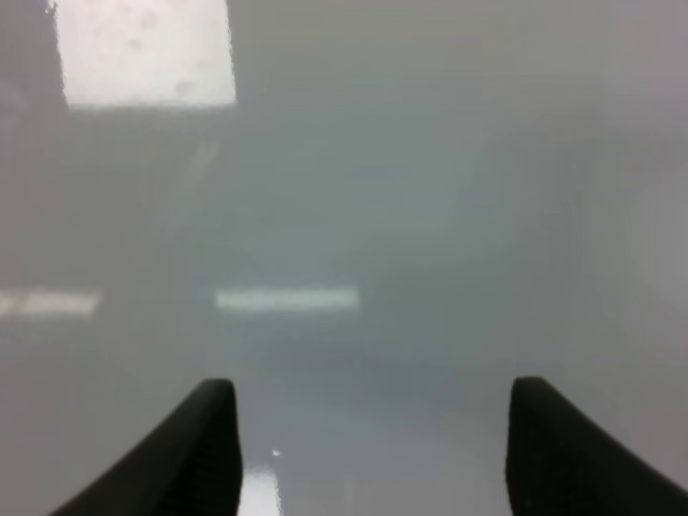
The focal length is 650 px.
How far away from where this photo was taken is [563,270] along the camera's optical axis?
235 mm

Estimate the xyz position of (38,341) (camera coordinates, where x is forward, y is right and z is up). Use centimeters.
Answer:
(23.9, -11.1, -2.9)

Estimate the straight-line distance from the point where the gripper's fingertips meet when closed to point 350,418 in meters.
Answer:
0.121

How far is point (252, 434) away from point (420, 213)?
102 mm

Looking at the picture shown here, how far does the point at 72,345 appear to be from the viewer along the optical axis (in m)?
0.239

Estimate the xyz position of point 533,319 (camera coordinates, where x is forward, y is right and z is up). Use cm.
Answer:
(23.6, 7.0, -2.1)

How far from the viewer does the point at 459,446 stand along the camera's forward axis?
239 mm

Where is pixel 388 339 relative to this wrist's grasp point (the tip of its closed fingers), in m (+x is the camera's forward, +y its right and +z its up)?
(0.117, 0.013, 0.002)

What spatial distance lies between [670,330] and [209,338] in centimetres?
16.7

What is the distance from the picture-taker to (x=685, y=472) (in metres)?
0.093

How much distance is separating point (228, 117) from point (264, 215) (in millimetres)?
38

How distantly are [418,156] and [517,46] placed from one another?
5.0 cm

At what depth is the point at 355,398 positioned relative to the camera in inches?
9.36

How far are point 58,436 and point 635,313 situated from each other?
203 mm

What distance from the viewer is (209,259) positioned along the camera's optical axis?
238 millimetres

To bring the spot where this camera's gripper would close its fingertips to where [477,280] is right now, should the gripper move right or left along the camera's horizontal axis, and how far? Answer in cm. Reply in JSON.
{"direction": "right", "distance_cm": 4.5}

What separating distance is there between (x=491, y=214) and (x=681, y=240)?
0.067 meters

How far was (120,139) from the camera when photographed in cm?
23.8

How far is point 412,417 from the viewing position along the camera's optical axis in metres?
0.238

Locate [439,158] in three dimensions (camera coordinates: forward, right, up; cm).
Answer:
(23.4, 3.5, 3.7)

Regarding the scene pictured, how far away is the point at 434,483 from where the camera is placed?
240 mm

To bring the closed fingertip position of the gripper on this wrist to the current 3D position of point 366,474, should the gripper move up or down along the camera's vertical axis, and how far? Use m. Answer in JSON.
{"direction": "down", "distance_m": 0.047}
